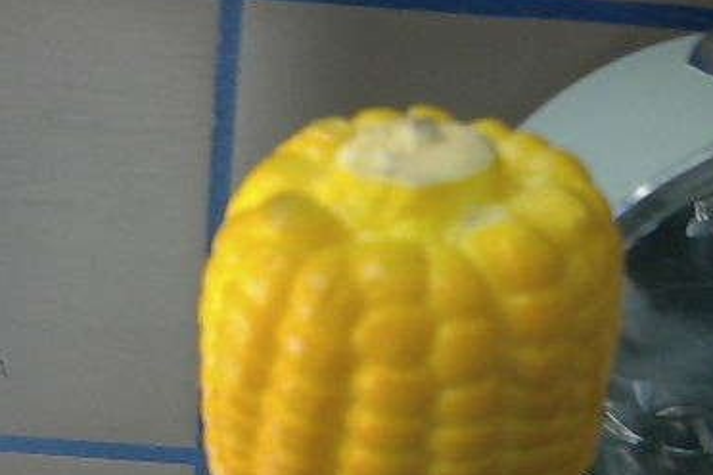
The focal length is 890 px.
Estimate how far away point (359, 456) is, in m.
0.097
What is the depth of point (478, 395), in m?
0.094
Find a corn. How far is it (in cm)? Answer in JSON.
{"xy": [411, 295], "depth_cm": 9.2}
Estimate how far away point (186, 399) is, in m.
0.443
